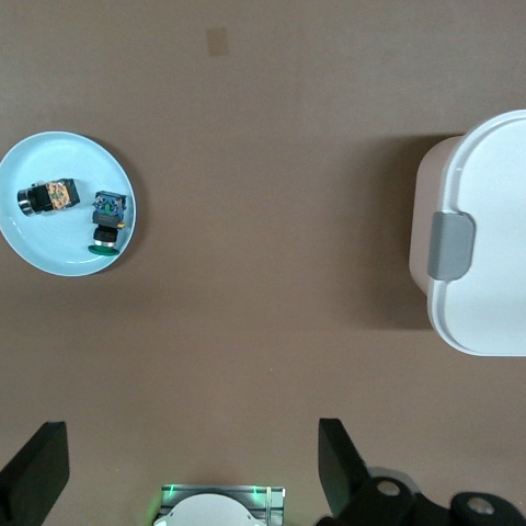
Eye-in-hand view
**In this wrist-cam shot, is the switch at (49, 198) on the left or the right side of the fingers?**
left

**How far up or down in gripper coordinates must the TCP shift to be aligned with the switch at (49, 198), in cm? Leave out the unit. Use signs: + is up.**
11.5

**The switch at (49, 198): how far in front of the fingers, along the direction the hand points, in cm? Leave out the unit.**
36.8

